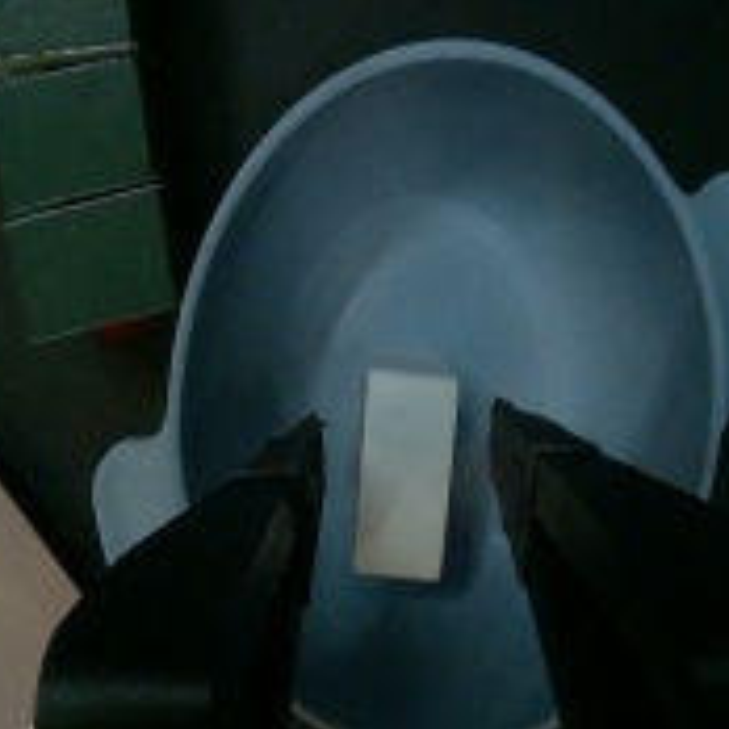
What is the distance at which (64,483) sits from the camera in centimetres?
18.8

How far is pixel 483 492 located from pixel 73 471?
12.1cm

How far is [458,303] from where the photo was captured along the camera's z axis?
199 millimetres

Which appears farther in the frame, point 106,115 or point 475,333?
point 475,333

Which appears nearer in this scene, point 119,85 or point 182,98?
point 119,85

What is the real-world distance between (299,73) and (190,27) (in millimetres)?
32

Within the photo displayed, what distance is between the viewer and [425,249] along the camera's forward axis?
19.5 centimetres

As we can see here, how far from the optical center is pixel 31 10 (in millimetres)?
145

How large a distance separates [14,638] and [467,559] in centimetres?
13.5

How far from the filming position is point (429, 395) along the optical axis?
0.171 meters

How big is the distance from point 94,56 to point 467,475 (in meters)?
0.134

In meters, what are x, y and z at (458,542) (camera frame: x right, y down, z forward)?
(0.029, 0.042, 0.206)

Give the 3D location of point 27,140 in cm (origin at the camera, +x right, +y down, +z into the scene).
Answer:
(-7.6, -3.8, 14.8)

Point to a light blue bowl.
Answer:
(613,228)

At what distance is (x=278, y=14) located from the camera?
0.186m

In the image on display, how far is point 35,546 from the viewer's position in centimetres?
17.6

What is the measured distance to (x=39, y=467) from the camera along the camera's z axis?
0.188 m
